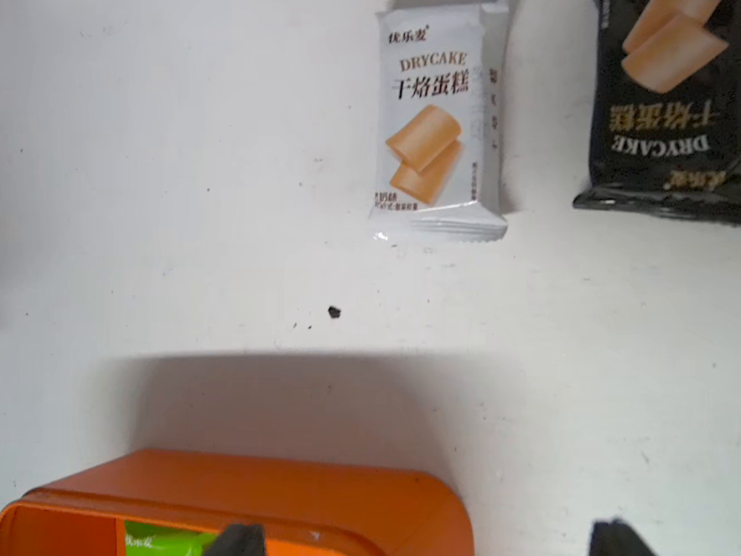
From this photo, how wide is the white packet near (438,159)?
Around 4 cm, I'd say.
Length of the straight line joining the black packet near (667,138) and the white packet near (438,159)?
roughly 8 cm
